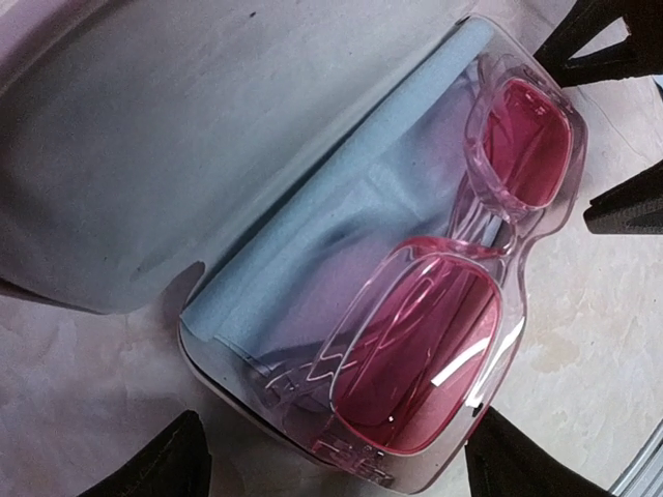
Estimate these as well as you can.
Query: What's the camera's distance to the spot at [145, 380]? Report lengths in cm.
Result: 9
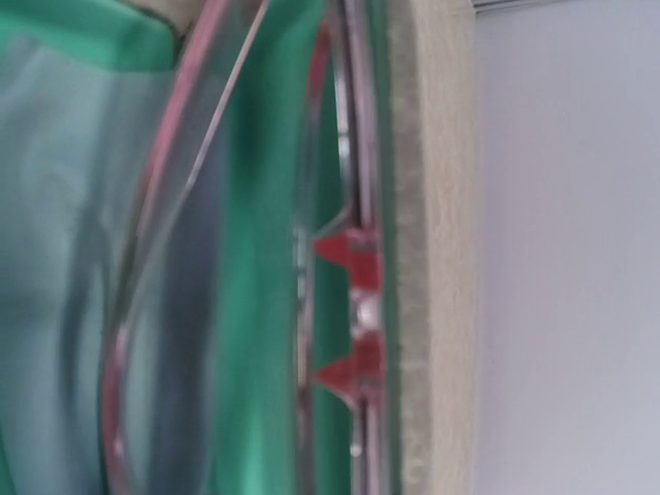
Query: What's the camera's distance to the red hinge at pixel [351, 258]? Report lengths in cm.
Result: 8
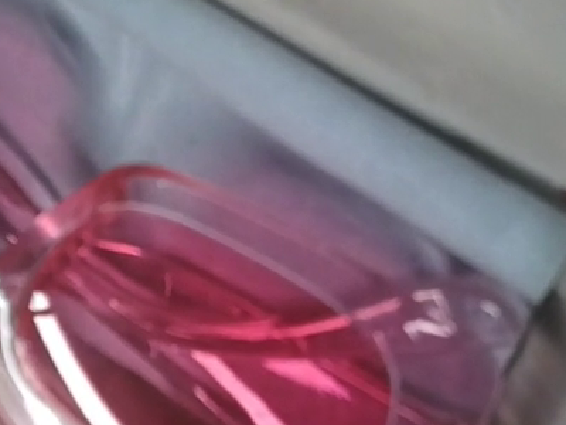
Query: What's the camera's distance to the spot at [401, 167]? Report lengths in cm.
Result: 9
